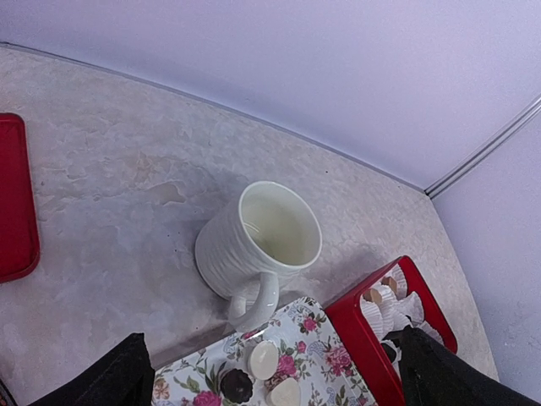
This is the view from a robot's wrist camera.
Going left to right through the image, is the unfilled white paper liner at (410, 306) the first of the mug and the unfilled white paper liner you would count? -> no
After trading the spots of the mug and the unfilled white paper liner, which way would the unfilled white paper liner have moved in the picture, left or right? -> left
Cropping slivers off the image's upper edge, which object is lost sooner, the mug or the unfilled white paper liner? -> the mug
